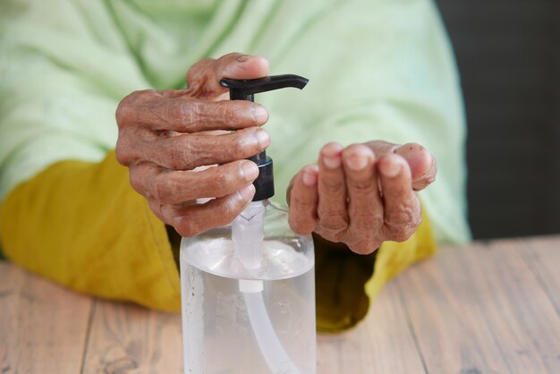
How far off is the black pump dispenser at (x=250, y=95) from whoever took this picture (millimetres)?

674 millimetres

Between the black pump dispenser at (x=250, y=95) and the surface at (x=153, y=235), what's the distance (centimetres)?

15.6 centimetres

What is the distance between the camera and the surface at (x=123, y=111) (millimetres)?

722 millimetres

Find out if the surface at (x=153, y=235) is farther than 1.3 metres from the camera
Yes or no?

no

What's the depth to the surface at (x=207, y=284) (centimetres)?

70.3 centimetres

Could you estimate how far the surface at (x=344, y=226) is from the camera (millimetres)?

679 millimetres

